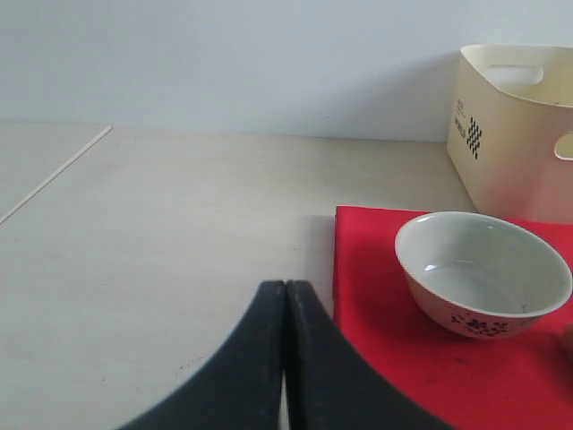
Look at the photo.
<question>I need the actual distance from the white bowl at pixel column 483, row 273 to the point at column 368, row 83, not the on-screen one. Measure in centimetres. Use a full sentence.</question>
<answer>The white bowl at pixel column 483, row 273 and the point at column 368, row 83 sit about 34.0 cm from each other.</answer>
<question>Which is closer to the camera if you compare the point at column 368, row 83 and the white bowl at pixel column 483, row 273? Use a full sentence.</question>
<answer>In the comparison between the point at column 368, row 83 and the white bowl at pixel column 483, row 273, the closer to the camera is the white bowl at pixel column 483, row 273.</answer>
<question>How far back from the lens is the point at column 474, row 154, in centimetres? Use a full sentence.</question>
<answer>The point at column 474, row 154 sits 51.6 cm from the camera.</answer>
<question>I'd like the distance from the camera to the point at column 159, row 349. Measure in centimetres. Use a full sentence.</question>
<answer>Measured from the camera, the point at column 159, row 349 is 34.5 cm away.</answer>
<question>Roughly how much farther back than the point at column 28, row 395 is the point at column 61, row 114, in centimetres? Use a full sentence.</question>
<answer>The additional distance from the camera to the point at column 61, row 114, beyond the point at column 28, row 395, is 41.2 cm.</answer>
